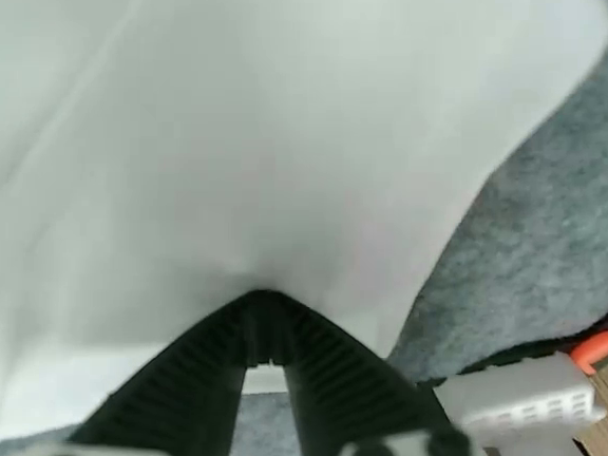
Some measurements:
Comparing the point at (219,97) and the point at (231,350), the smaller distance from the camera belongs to the point at (219,97).
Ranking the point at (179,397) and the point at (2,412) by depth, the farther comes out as the point at (2,412).
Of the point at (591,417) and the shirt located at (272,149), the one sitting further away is the point at (591,417).
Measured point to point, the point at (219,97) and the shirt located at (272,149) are 15 millimetres apart.
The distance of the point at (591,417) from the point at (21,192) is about 219 millimetres.
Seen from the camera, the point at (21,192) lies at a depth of 85 millimetres.
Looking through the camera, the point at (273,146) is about 92 millimetres away.
